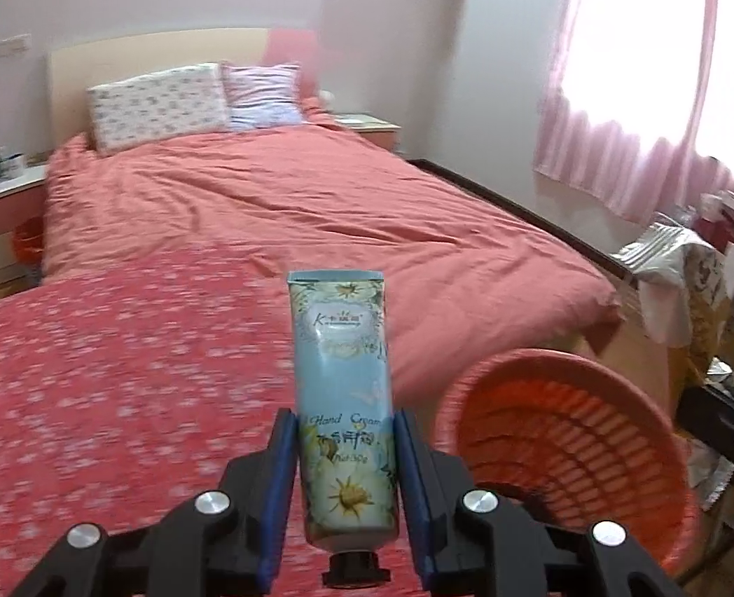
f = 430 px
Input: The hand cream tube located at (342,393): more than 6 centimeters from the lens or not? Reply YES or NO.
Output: YES
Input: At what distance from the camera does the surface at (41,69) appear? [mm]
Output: Estimated at 1379 millimeters.
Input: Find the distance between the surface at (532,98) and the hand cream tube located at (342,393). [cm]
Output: About 274.2 centimeters apart.
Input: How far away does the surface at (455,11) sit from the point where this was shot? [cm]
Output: Roughly 251.0 centimeters from the viewpoint.
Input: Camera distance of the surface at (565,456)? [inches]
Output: Estimated at 18.0 inches.
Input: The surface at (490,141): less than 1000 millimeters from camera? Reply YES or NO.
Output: NO
